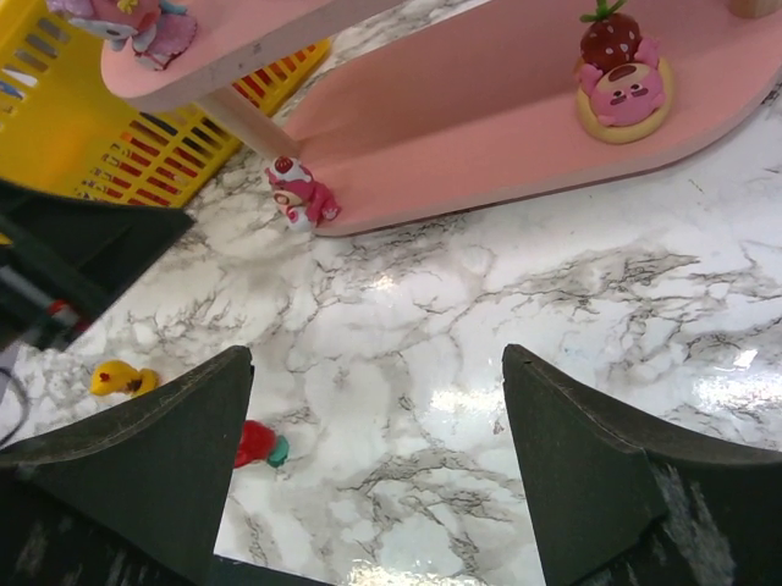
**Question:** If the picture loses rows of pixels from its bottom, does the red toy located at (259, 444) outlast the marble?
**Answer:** no

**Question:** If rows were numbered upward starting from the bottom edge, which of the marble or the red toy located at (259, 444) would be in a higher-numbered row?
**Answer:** the marble

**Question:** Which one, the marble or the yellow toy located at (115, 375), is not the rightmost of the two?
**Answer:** the yellow toy

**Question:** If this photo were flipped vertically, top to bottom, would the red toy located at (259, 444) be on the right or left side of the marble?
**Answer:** left

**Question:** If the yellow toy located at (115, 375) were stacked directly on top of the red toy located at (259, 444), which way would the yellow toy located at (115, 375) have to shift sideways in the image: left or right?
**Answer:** right

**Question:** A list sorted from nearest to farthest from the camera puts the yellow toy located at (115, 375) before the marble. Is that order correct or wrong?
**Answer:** wrong

